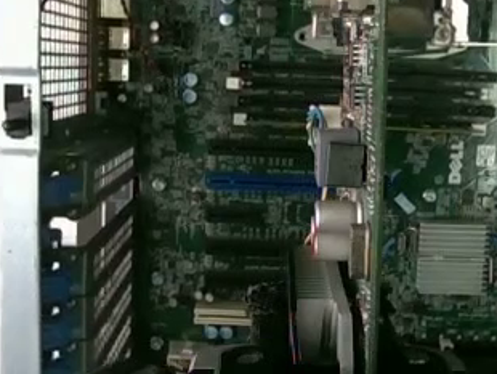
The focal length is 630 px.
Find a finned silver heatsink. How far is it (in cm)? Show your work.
Position in the image: (451, 247)
Edges: (451, 293), (453, 221)
Apparent size = √((453 - 451)² + (293 - 221)²) = 72 px
Physical size ≈ 4.5 cm
Depth = focal length · physical size / apparent size = 630 · 4.5 / 72 = 39.4 cm
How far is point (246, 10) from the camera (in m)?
0.372
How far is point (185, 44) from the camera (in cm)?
37.2
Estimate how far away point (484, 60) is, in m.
0.377
